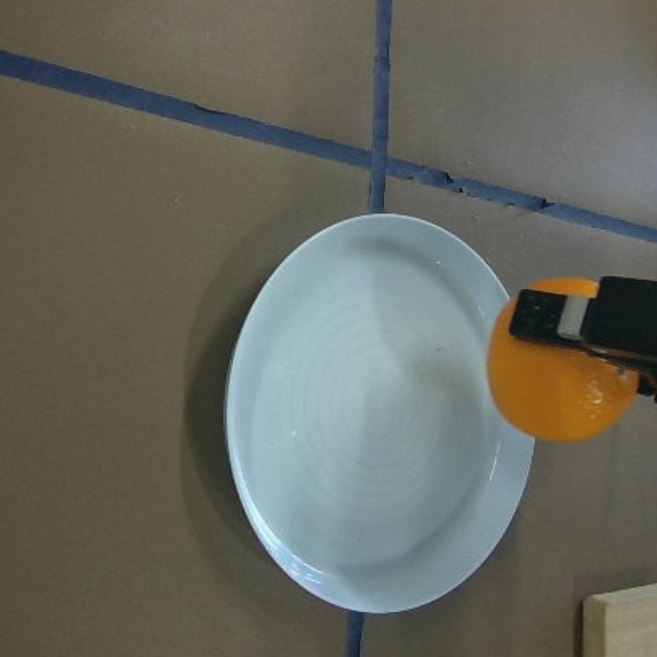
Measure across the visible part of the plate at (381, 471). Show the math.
True size ≈ 18.9 cm
Edges: (341, 223), (409, 608)
Size in the image = √((409 - 341)² + (608 - 223)²) = 391 px
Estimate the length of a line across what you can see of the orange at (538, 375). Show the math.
True size ≈ 6.2 cm
Edges: (490, 345), (612, 423)
Size in the image = √((612 - 490)² + (423 - 345)²) = 145 px
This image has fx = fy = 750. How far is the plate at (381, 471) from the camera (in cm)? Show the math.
Depth = focal length · true size / size in the image = 750 · 18.9 / 391 = 36.3 cm
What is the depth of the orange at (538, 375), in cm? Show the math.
Depth = focal length · true size / size in the image = 750 · 6.2 / 145 = 32.1 cm
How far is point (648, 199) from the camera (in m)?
0.528
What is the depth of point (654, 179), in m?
0.535
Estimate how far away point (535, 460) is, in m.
0.442
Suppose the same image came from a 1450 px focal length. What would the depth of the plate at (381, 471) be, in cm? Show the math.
Depth = focal length · true size / size in the image = 1450 · 18.9 / 391 = 70.1 cm
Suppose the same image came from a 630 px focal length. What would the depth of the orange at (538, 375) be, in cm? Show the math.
Depth = focal length · true size / size in the image = 630 · 6.2 / 145 = 26.9 cm
